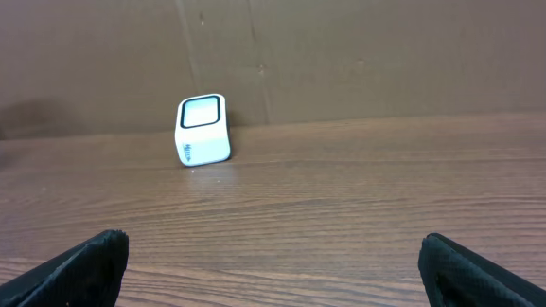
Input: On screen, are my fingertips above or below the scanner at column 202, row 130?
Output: below
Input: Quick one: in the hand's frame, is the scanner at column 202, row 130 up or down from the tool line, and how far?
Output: down by 5.3 in
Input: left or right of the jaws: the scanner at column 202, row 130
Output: left
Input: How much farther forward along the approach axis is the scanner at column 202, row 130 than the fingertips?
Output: ~15.7 in
